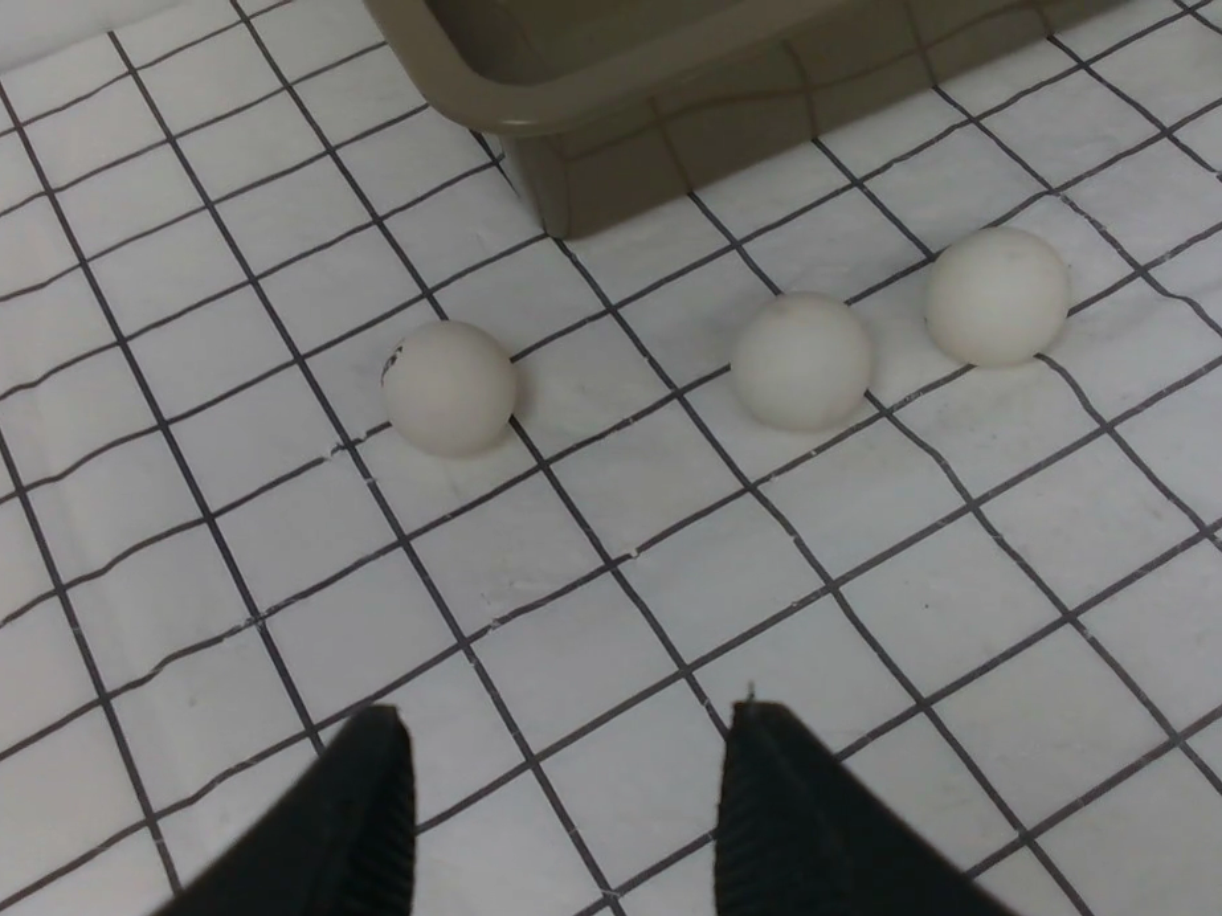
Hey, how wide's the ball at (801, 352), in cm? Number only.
3.9
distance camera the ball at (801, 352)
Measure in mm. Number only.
334
